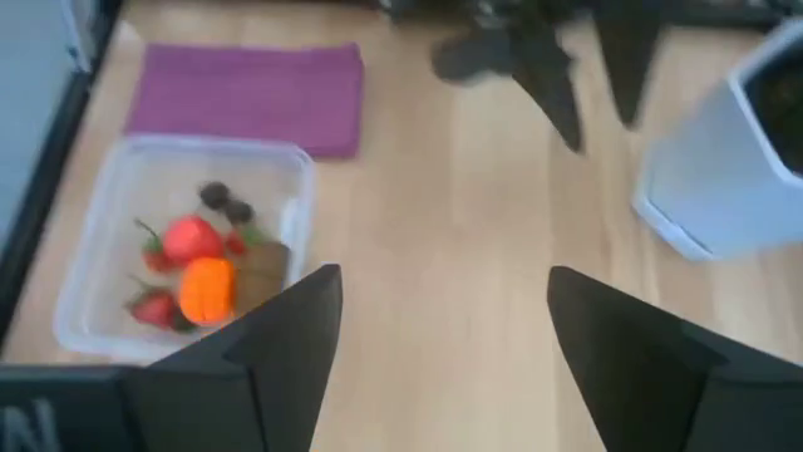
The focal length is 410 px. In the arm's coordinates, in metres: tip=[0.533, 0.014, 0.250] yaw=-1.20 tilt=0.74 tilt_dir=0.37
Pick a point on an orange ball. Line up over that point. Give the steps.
Orange ball: pixel (206, 288)
Going straight down, the gripper lands at: (412, 358)
Error right in the image ≈ -0.159 m
Error up in the image ≈ 0.048 m
Image right, in the arm's axes = (cos(yaw), sin(yaw)) = (cos(-1.20), sin(-1.20)) = (0.362, -0.932)
Image up, in the arm's axes = (-sin(yaw), cos(yaw)) = (0.932, 0.362)
Move = error right × image right + error up × image up = -0.159 × (0.362, -0.932) + 0.048 × (0.932, 0.362) = (-0.013, 0.166) m
Goal = tip + move = (0.533, 0.014) + (-0.013, 0.166) = (0.520, 0.180) m
Distance to move = √((-0.013)² + 0.166²) = 0.167 m
Already lined up (within 0.02 m)? 0.167 ≥ 0.02, so no
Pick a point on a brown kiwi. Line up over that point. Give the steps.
Brown kiwi: pixel (261, 271)
Going straight down, the gripper lands at: (412, 358)
Error right in the image ≈ -0.120 m
Error up in the image ≈ 0.062 m
Image right, in the arm's axes = (cos(yaw), sin(yaw)) = (cos(-1.20), sin(-1.20)) = (0.362, -0.932)
Image up, in the arm's axes = (-sin(yaw), cos(yaw)) = (0.932, 0.362)
Move = error right × image right + error up × image up = -0.120 × (0.362, -0.932) + 0.062 × (0.932, 0.362) = (0.014, 0.134) m
Goal = tip + move = (0.533, 0.014) + (0.014, 0.134) = (0.547, 0.148) m
Distance to move = √(0.014² + 0.134²) = 0.135 m
Already lined up (within 0.02 m)? 0.135 ≥ 0.02, so no
